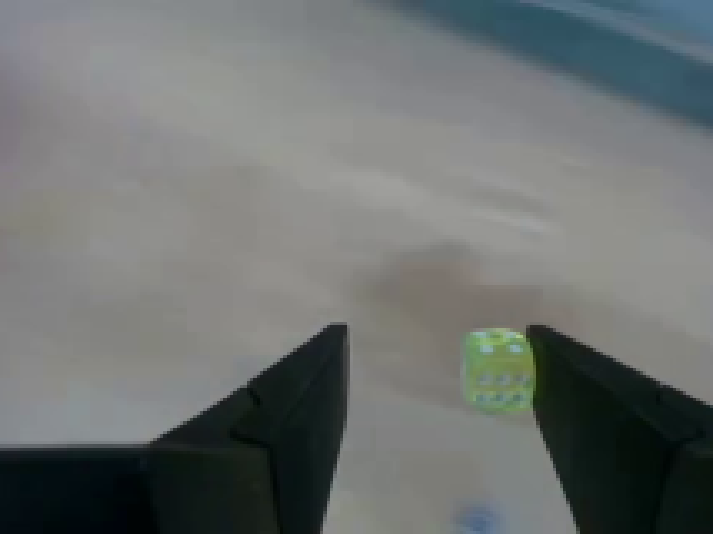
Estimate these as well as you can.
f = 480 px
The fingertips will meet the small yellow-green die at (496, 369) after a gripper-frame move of 1 centimeter right, 0 centimeters down and 1 centimeter back.
